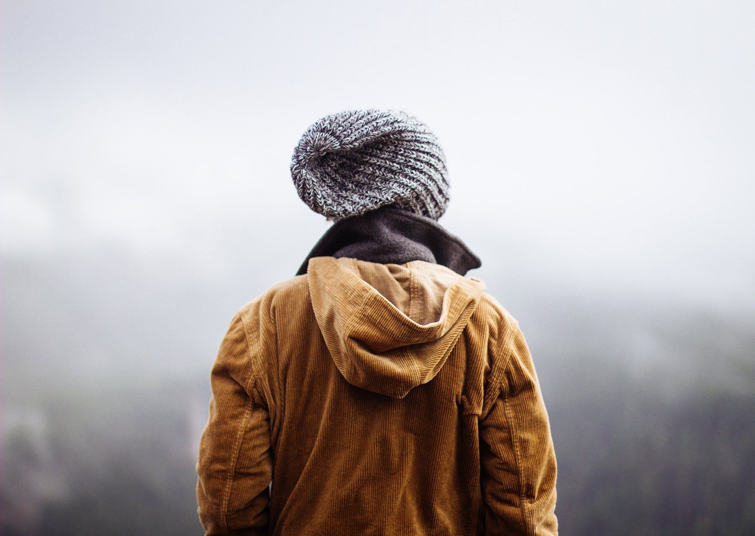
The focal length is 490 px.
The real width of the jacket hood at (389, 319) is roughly 20 centimeters.
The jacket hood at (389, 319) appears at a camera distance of 62 centimeters.
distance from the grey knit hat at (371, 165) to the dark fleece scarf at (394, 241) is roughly 12 centimeters
